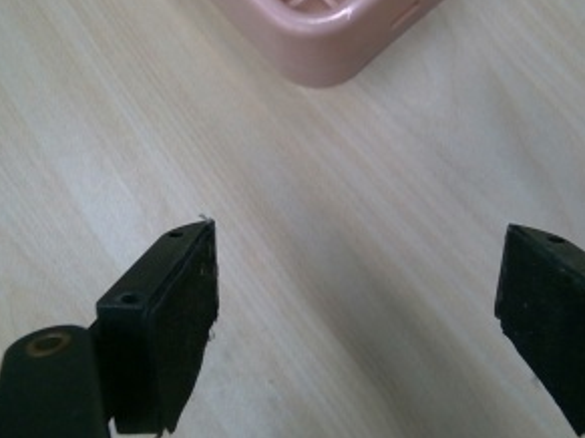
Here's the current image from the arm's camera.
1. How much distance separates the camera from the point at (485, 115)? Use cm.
It's roughly 15 cm from the lens.
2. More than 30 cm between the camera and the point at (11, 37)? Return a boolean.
False
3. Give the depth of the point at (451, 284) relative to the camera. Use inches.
The depth is 6 in.
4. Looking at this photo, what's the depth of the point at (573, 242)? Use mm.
I'd estimate 142 mm.
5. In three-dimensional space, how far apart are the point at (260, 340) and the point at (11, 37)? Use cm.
Close to 16 cm.
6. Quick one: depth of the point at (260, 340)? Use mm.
It's 152 mm away.
